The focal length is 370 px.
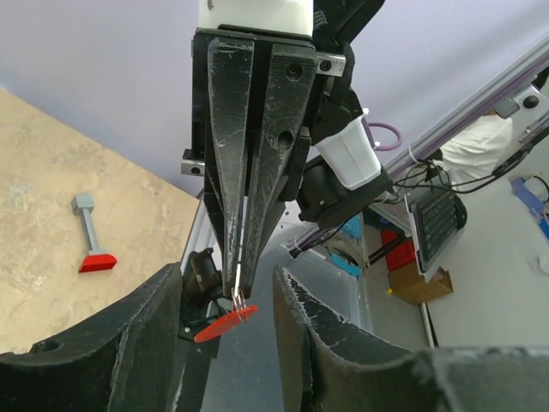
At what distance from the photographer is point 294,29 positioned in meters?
0.18

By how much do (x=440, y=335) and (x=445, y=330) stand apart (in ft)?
0.17

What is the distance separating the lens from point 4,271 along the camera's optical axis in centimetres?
56.7

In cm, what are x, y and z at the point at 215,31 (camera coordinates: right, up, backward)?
(-2.9, 8.6, -18.0)

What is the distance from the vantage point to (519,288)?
8.032 ft

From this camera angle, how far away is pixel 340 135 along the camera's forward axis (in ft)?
1.39

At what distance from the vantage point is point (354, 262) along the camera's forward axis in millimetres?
1219

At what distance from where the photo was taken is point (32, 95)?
2.642ft

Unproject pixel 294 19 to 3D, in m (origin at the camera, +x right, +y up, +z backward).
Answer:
(0.010, 0.093, -0.184)

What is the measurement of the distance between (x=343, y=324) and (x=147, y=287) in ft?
0.19

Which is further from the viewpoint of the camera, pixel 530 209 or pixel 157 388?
pixel 530 209

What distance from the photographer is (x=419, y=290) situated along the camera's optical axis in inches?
110.84

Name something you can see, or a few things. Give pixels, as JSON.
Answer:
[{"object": "flat red key", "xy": [224, 324]}]

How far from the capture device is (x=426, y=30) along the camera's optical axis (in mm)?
673

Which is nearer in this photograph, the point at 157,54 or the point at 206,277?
the point at 206,277

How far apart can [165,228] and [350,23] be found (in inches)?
26.11

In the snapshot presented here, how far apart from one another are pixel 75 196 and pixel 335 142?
0.53 metres

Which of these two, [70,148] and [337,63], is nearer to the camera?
[337,63]
